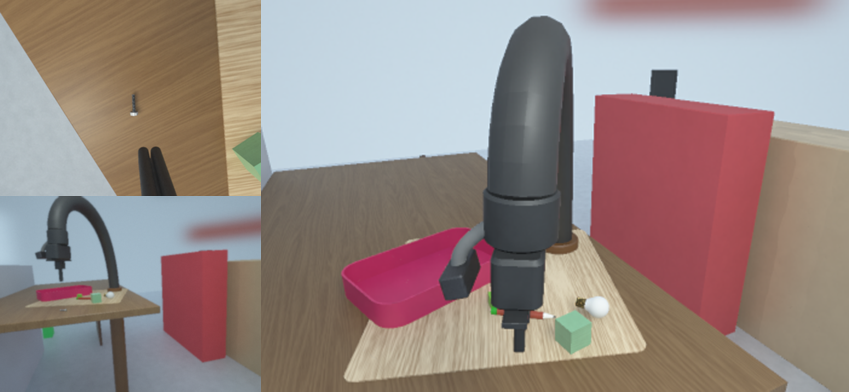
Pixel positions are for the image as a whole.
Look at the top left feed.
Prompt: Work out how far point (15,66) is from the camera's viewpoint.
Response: roughly 90.5 centimeters

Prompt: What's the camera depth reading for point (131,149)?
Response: roughly 21.0 centimeters

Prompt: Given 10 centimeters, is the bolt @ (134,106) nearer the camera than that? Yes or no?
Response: no

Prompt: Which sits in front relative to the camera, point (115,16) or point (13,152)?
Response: point (115,16)

